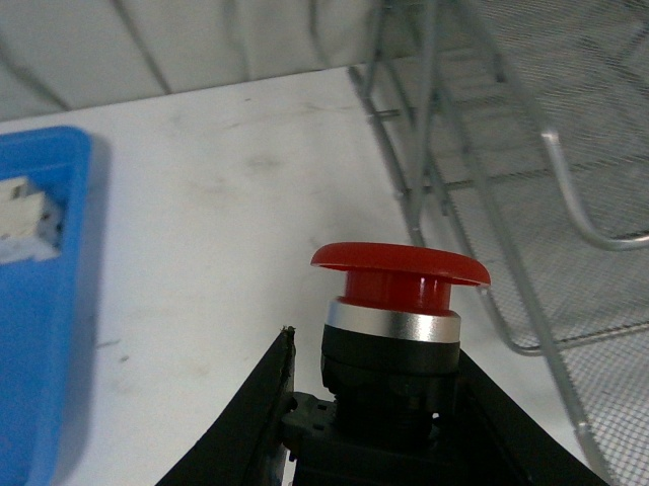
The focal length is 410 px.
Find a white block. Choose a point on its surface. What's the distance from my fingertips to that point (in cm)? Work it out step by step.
Where the fingertips would meet: at (359, 334), depth ~ 10.2 cm
White block: at (20, 218), depth ~ 31.6 cm
Ahead = object depth - fingertip depth = 31.6 - 10.2 = 21.4 cm
Right of the fingertips ~ -24.8 cm
Down from the fingertips ~ -4.6 cm
Distance = sqrt(ahead**2 + right**2 + down**2) = sqrt(21.4**2 + (-24.8)**2 + (-4.6)**2) = 33.1 cm
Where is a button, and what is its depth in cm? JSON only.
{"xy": [401, 294], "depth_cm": 7.7}
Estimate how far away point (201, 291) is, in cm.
32.7
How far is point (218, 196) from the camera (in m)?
0.371
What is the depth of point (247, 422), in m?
0.068
